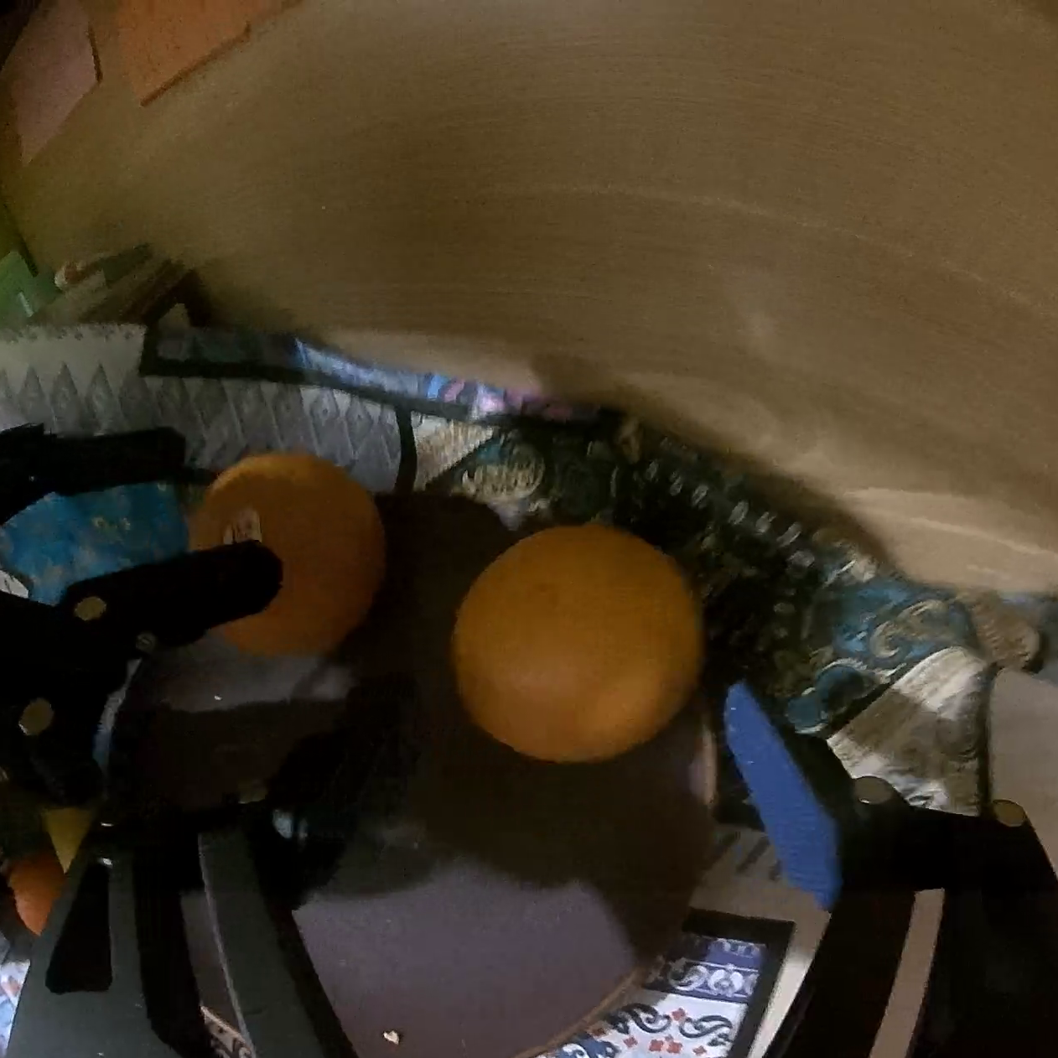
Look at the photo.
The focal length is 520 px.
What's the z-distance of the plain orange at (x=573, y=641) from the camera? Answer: The camera is 11.1 centimetres from the plain orange at (x=573, y=641).
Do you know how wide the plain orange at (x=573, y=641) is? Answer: Maybe 6.2 centimetres.
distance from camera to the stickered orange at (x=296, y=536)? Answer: It's roughly 13.6 centimetres from the lens.
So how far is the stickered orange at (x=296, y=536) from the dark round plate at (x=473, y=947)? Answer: Best guess: 12.1 centimetres.
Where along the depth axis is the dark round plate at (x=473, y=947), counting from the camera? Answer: Estimated at 10.0 centimetres.
